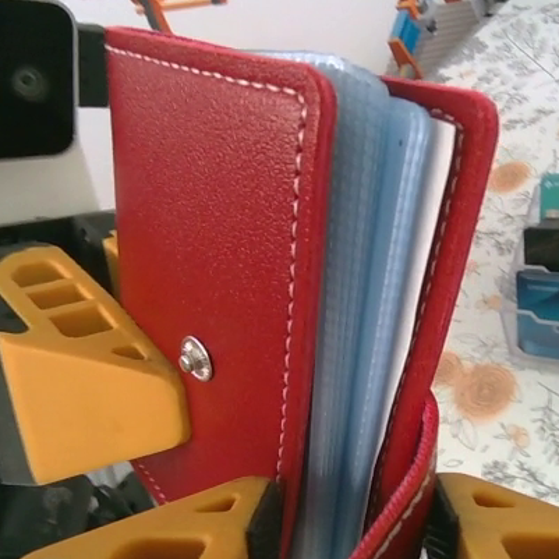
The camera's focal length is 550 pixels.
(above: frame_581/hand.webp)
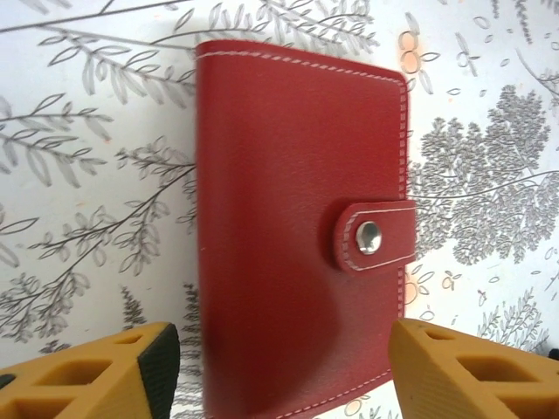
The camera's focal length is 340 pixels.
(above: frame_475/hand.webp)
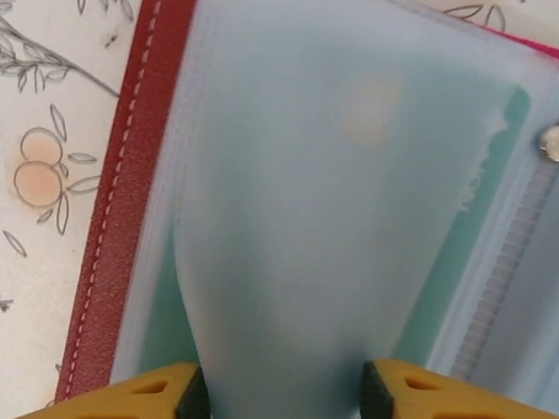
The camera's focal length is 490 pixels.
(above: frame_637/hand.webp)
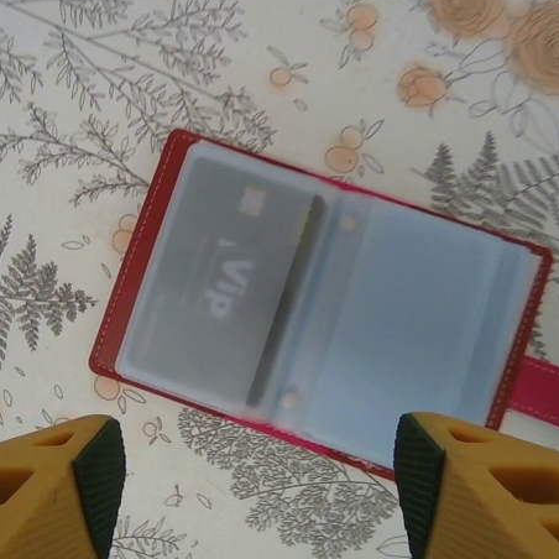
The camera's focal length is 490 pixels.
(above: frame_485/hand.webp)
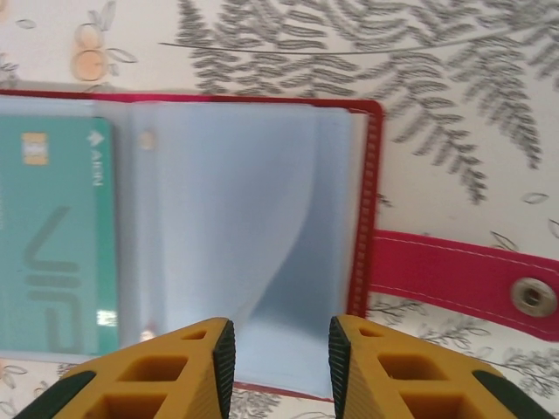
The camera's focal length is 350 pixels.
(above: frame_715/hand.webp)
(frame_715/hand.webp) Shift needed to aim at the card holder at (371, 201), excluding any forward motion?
Go 30mm right and 23mm up.
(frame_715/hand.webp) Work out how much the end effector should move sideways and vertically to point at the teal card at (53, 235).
Shift 82mm left and 9mm up.
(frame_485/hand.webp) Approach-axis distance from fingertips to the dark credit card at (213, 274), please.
That'd be 100mm.
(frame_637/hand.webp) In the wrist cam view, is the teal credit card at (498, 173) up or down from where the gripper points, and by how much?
Estimate: 39mm up.
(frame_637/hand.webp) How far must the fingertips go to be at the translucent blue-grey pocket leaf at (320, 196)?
38mm away.
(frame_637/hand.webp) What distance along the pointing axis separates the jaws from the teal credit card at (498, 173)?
The teal credit card at (498, 173) is 13mm ahead.
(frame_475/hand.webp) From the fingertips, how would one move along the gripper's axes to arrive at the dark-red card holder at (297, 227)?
4mm right, 26mm up and 16mm forward to reach the dark-red card holder at (297, 227).
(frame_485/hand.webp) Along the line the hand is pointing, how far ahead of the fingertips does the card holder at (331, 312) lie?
Around 91mm forward.
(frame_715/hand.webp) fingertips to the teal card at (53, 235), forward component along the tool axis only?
37mm from the fingertips.
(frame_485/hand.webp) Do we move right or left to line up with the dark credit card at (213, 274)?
Should be left.
